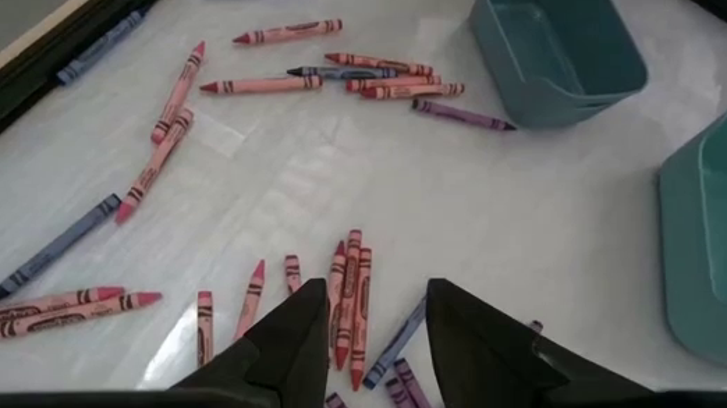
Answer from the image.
Q1. In three-dimensional space, how far apart are the surface at [112, 198] and the surface at [536, 281] (cm)? Answer in a sentence.
A1. The distance of the surface at [112, 198] from the surface at [536, 281] is about 30.2 cm.

Q2. how far is it the surface at [375, 66] to the surface at [634, 198]
(Unit: cm) Answer in a sentence.
A2. The surface at [375, 66] and the surface at [634, 198] are 25.3 cm apart.

Q3. What's the depth of the surface at [375, 66] in this frame (cm)? Answer in a sentence.
A3. The camera is separated from the surface at [375, 66] by 37.7 cm.

Q4. Distance of the surface at [536, 281] from the lens (cm)? Answer in a sentence.
A4. The surface at [536, 281] lies at roughly 34.4 cm from the camera.

Q5. What distance separates the surface at [405, 302] from the camera (cm)? Answer in a sentence.
A5. The distance between the lens and the surface at [405, 302] is 30.7 cm.

Q6. Give me the range from the camera to the surface at [431, 208]. (Unit: cm) Answer in a sentence.
A6. The distance from the camera to the surface at [431, 208] is 34.4 cm.

Q7. Estimate the distance that separates the surface at [217, 14] and the surface at [405, 302]. (Unit: cm) Answer in a sentence.
A7. Taking depth into account, the surface at [217, 14] and the surface at [405, 302] are 26.8 cm apart.

Q8. Do you think the surface at [634, 198] or the surface at [112, 198] is closer to the camera? Answer in a sentence.
A8. Out of the surface at [634, 198] and the surface at [112, 198], closest to the camera is the surface at [112, 198].

